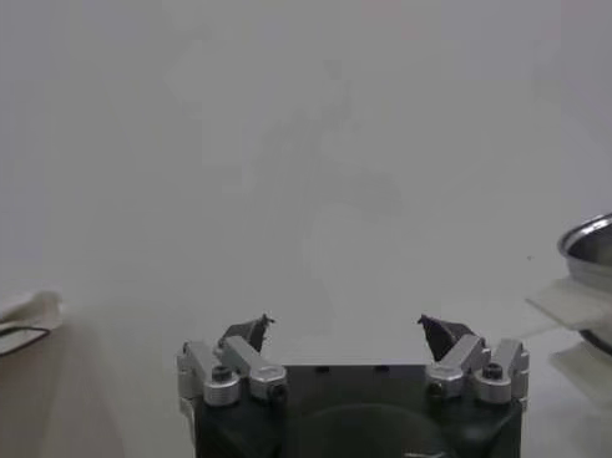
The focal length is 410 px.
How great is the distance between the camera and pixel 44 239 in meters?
0.657

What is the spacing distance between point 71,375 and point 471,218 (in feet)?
2.334

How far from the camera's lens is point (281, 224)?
658mm

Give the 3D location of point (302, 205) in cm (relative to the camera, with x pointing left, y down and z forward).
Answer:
(0.5, -3.7, 65.4)

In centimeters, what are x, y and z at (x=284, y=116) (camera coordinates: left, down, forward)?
(3.2, -17.4, 63.5)

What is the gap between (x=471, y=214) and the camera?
661mm

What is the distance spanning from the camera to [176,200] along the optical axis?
64.9 centimetres

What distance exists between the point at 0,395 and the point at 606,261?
898 millimetres

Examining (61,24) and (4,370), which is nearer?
(61,24)

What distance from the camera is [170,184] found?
0.646 meters

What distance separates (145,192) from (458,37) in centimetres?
54.1

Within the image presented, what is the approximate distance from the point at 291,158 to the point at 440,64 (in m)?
0.275

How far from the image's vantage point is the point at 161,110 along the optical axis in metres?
0.629

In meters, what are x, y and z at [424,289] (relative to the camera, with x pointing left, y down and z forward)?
(-0.198, 0.101, 0.676)

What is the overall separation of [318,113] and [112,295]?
0.438 meters

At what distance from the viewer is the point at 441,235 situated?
2.183 feet

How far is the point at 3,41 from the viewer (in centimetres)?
61.2

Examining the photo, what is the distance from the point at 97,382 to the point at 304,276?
38.9 centimetres

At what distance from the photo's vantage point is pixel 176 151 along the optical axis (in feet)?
2.095

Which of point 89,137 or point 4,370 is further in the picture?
point 4,370
